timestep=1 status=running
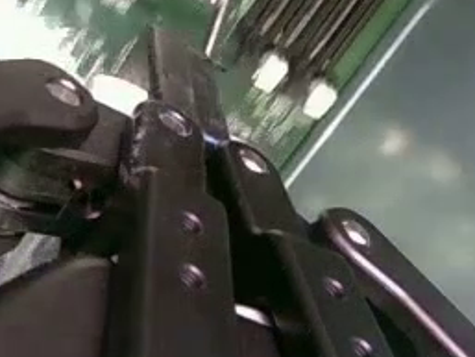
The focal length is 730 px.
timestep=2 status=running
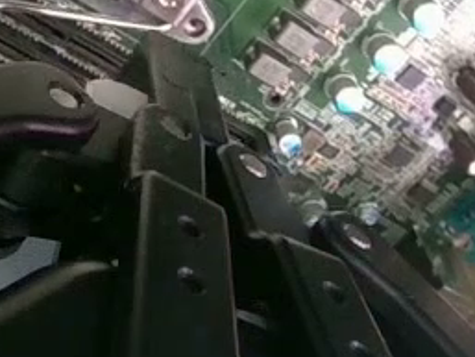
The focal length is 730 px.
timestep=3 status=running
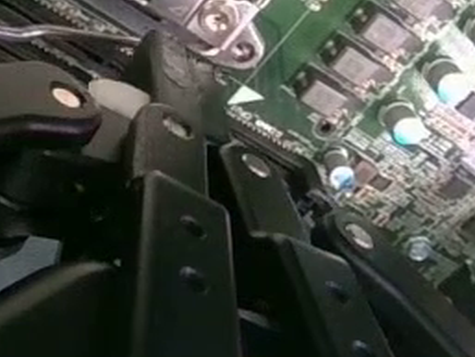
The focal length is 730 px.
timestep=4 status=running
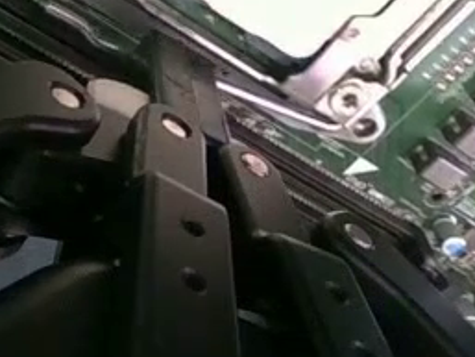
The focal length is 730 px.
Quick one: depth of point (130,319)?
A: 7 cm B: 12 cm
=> A
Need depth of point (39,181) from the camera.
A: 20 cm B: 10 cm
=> B
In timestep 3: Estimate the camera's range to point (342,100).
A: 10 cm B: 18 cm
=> B
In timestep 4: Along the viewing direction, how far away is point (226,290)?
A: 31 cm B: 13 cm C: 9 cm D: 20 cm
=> C
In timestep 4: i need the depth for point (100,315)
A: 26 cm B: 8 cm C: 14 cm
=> B
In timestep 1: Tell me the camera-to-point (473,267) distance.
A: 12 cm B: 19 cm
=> B
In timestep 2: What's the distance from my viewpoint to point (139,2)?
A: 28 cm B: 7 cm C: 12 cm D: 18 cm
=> D
